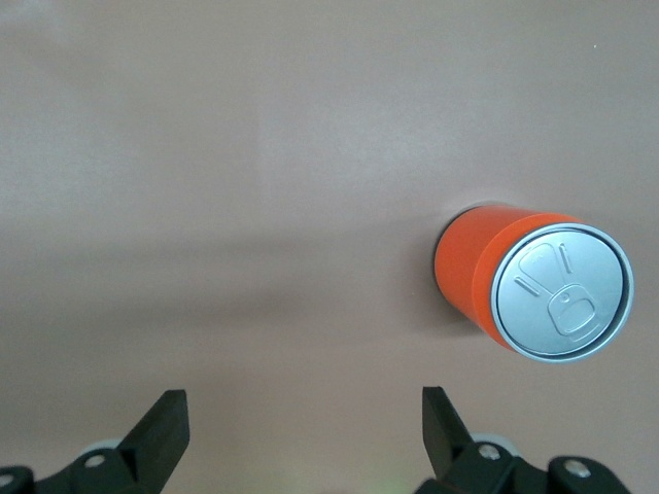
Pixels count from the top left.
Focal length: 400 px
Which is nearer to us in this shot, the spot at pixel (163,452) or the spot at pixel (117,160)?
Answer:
Pretty sure it's the spot at pixel (163,452).
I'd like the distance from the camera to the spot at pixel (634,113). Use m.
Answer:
0.612 m, roughly.
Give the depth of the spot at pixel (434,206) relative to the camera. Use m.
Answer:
Somewhere near 0.630 m.
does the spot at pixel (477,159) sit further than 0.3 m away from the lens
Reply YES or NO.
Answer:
YES
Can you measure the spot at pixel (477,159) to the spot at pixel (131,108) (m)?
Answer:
Best guess: 0.534 m.
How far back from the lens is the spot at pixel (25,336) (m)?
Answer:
Estimated at 0.649 m.
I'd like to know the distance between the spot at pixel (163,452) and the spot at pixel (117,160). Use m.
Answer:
It's about 0.587 m.
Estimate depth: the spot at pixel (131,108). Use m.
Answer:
About 0.595 m.
